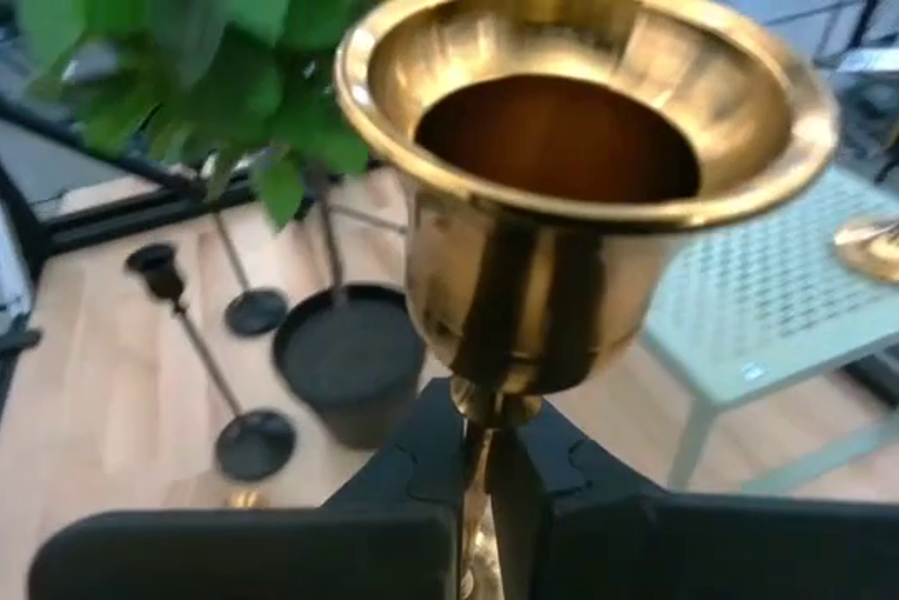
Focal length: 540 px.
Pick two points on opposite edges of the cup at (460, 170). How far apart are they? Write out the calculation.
Actual size ≈ 5.1 cm
Edge pixels: (336, 62), (640, 326)
Size in the image = √((640 − 336)² + (326 − 62)²) = 403 px
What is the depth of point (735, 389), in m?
0.282
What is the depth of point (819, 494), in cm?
38.7
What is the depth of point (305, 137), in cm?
20.7
